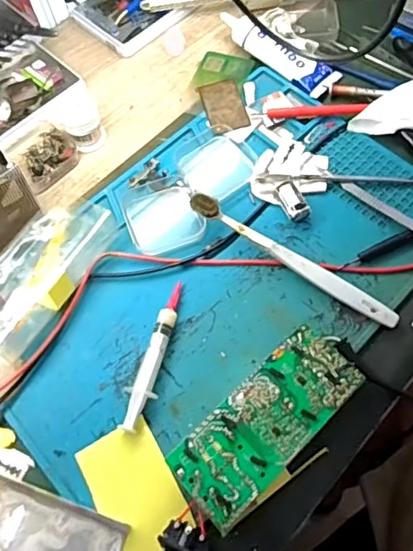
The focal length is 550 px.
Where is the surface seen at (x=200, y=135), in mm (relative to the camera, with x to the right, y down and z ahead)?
(-5, -131, 499)

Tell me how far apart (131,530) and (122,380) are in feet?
0.314

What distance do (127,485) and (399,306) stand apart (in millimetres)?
235

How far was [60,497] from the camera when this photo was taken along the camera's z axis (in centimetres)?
38.0

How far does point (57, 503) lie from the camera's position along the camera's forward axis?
38.1cm

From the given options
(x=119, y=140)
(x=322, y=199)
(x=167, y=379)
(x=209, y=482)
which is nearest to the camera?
(x=209, y=482)

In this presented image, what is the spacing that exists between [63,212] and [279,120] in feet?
0.709

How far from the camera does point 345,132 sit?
0.492 meters

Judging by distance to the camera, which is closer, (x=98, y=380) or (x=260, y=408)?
(x=260, y=408)

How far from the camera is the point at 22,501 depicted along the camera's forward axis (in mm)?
386

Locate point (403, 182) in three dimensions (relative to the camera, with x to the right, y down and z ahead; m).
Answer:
(0.172, -0.081, 0.467)

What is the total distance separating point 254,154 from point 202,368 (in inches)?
7.61

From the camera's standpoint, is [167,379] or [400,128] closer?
[167,379]

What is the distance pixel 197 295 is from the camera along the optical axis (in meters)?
0.439

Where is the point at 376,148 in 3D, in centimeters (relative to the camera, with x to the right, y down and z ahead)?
(15.4, -11.6, 48.3)

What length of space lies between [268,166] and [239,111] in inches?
2.61

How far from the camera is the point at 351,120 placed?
19.22 inches

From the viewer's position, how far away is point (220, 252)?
452 millimetres

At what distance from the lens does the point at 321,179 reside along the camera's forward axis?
18.52 inches

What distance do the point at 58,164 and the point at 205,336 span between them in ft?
0.699

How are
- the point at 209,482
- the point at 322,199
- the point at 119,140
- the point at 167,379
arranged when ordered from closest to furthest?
the point at 209,482 < the point at 167,379 < the point at 322,199 < the point at 119,140

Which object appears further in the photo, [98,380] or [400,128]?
[400,128]

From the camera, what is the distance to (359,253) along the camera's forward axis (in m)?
0.444
